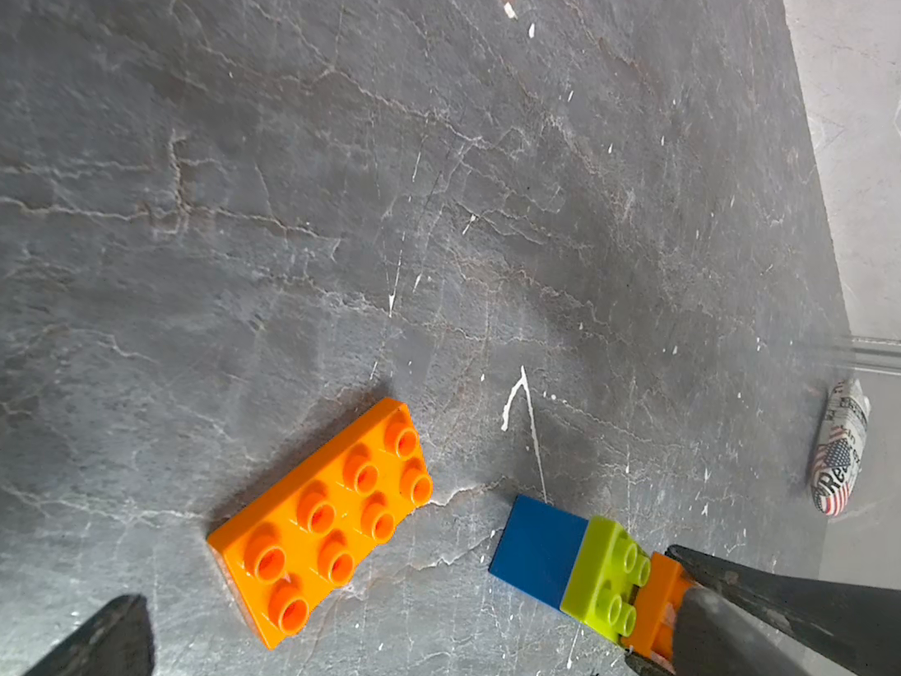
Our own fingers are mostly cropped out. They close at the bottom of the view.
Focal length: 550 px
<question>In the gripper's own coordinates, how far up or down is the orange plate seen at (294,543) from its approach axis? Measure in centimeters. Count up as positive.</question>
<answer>-2.5</answer>
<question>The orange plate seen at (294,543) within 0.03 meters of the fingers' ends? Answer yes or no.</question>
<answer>no</answer>
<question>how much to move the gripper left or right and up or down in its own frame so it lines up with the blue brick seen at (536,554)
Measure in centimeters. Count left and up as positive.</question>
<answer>[-4.8, -7.9]</answer>
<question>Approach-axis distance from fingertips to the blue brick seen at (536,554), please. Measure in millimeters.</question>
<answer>85</answer>
